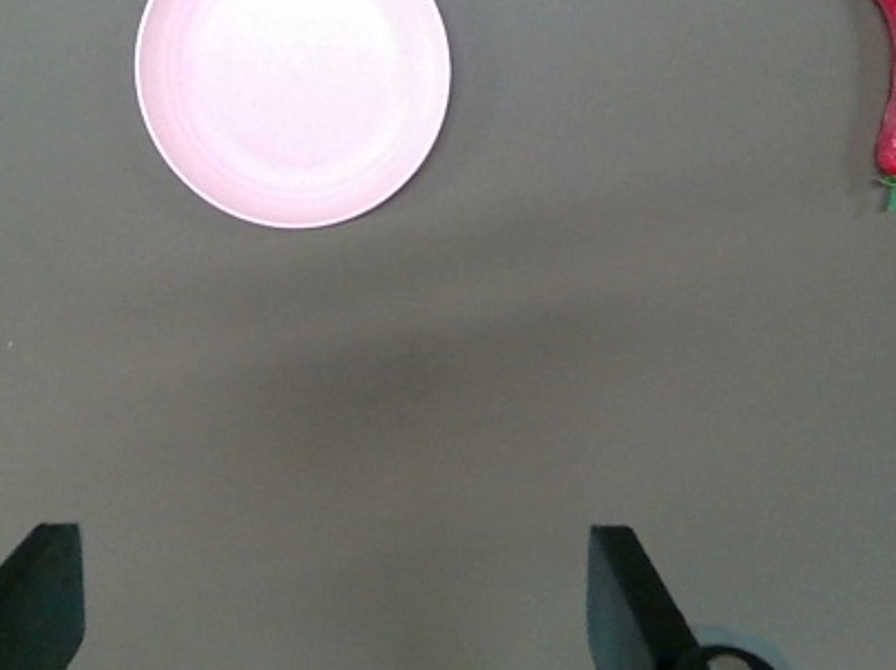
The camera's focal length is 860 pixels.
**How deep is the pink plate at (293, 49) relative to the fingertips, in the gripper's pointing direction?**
approx. 0.400 meters

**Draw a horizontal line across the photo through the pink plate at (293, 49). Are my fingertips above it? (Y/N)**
N

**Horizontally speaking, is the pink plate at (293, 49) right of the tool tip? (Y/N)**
N

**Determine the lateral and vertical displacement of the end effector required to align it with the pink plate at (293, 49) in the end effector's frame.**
left 0.054 meters, then up 0.137 meters

